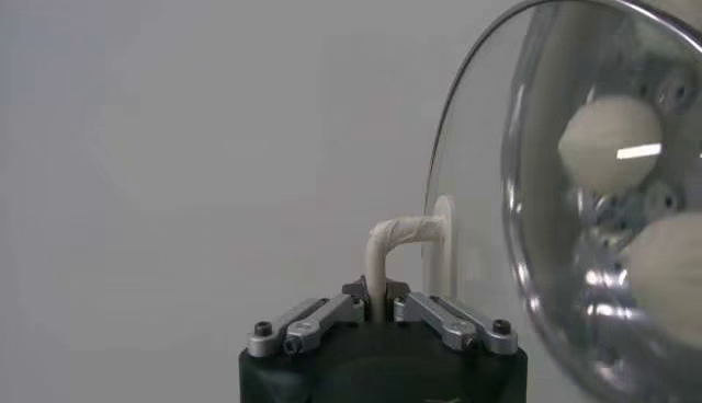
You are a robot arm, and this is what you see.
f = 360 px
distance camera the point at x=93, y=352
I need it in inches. 18.7 inches
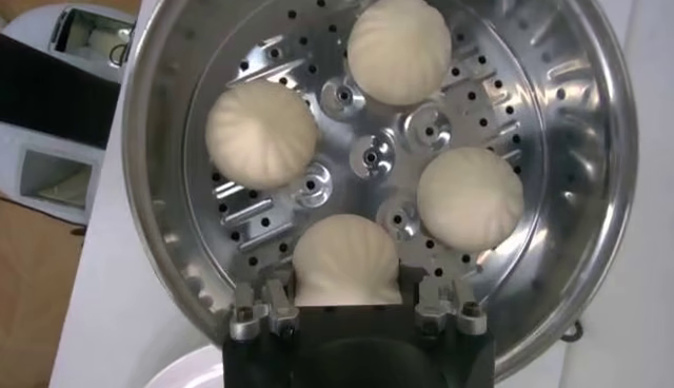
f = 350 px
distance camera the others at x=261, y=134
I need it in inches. 8.6 inches
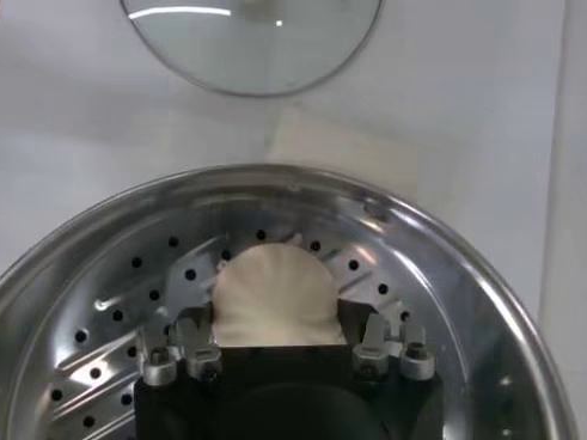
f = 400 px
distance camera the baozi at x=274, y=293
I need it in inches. 9.1 inches
